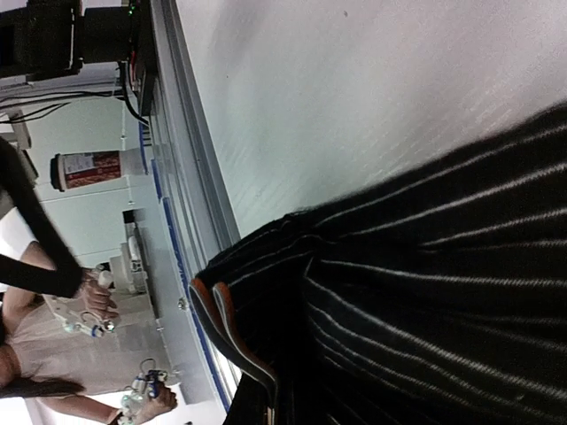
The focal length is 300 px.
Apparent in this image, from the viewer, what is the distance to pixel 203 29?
15.1 cm

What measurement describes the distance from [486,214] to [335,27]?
5.9cm

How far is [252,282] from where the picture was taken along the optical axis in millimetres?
80

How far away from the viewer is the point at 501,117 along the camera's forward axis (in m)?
0.040

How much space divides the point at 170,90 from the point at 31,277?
153mm

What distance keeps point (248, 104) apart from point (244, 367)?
0.313 ft

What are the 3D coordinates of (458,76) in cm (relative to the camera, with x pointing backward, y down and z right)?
(-4.5, -2.5, 3.3)

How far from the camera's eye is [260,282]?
8.1 cm

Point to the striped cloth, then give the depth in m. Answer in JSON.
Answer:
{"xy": [425, 293], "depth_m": 0.053}

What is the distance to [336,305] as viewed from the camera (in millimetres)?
70

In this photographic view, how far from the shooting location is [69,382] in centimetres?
72.1

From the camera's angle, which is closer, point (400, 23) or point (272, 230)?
point (400, 23)

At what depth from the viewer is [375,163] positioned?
0.222 feet

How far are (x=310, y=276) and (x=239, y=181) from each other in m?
0.069

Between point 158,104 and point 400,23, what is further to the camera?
point 158,104

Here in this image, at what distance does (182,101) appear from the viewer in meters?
0.191

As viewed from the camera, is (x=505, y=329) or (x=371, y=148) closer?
(x=505, y=329)

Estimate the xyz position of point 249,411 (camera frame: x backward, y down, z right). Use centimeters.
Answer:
(-6.2, 4.7, -0.7)
